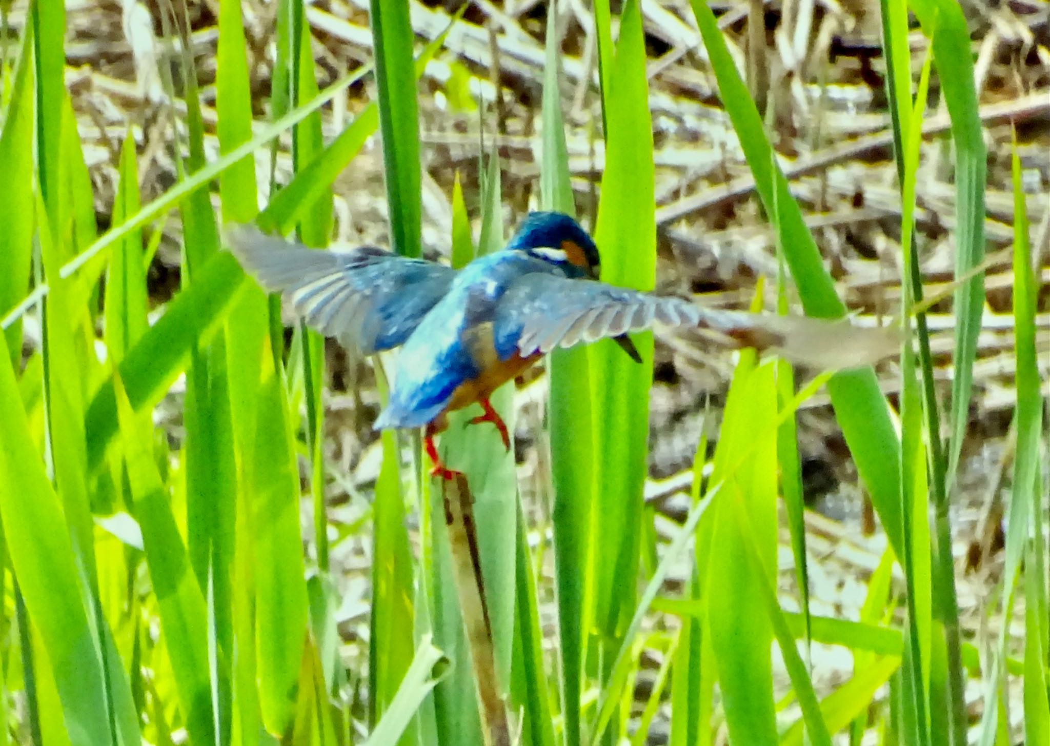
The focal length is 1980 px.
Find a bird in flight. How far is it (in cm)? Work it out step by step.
Position in the image: (504, 317)
Endpoints: (242, 265), (898, 344)
Span in pixels = √((898 - 242)² + (344 - 265)²) = 661 px
True span ≈ 23.0 cm
Depth = focal length × true span / span in pixels = 1980 × 23.0 / 661 = 68.9 cm
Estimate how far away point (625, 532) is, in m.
0.845
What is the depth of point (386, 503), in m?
0.867
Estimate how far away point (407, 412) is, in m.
0.663
